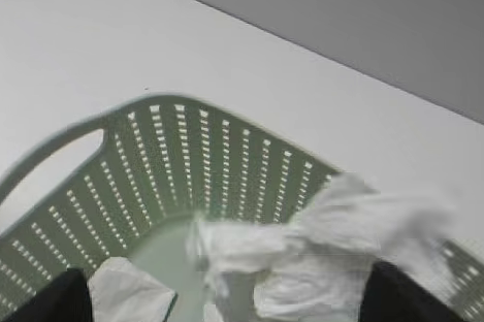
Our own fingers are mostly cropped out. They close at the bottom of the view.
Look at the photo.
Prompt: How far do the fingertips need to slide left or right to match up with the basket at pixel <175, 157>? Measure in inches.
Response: 1.0 inches left.

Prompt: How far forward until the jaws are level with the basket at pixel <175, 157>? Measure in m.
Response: 0.142 meters.

